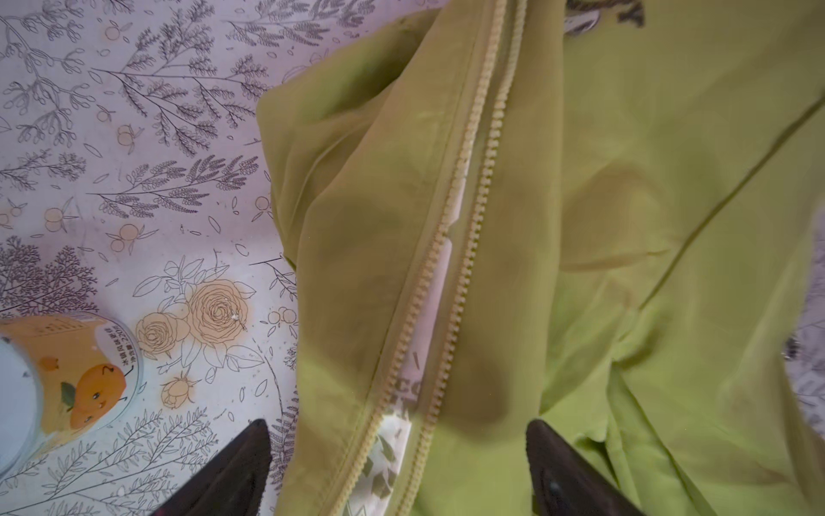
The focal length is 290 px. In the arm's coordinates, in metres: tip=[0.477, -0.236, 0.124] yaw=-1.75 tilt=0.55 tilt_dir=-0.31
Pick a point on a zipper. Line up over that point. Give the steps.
Zipper: at (474, 230)
Spot straight below the gripper: (393, 414)
Offset right in the picture: about 0.032 m
Offset up in the picture: about 0.067 m
Picture right, in the arm's axes = (cos(yaw), sin(yaw)) = (cos(-1.75), sin(-1.75)) = (-0.178, -0.984)
Picture up, in the arm's axes = (-sin(yaw), cos(yaw)) = (0.984, -0.178)
Move = offset right * picture right + offset up * picture up = 0.032 * (-0.178, -0.984) + 0.067 * (0.984, -0.178) = (0.060, -0.043) m
New position = tip + move = (0.477, -0.236) + (0.060, -0.043) = (0.537, -0.279) m
Distance to move = sqrt(0.060^2 + (-0.043)^2) = 0.074 m
Already lined up (within 0.02 m)? 0.074 >= 0.02, so no
